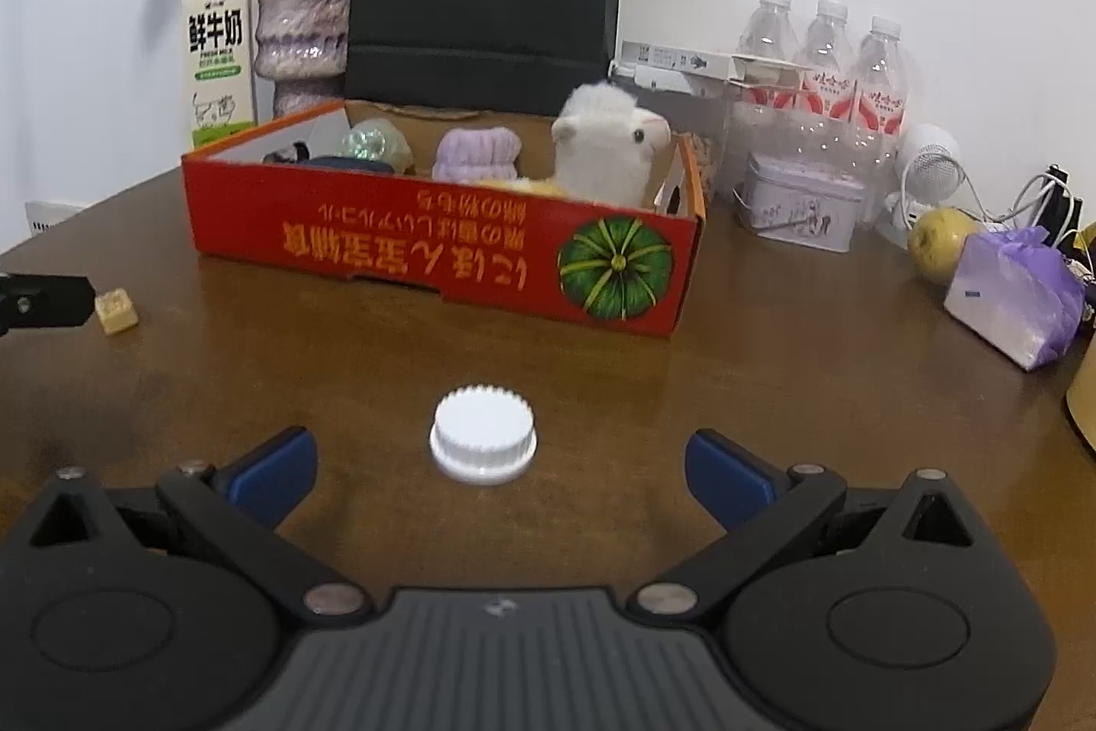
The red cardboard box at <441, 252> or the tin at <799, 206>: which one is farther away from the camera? The tin.
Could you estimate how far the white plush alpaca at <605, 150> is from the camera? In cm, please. 29.3 cm.
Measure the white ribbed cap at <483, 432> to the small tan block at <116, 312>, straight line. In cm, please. 22.2 cm.
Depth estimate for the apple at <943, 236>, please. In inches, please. 14.2 in.
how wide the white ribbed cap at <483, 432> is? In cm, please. 4.0 cm.
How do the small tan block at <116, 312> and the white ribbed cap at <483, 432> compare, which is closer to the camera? The white ribbed cap.
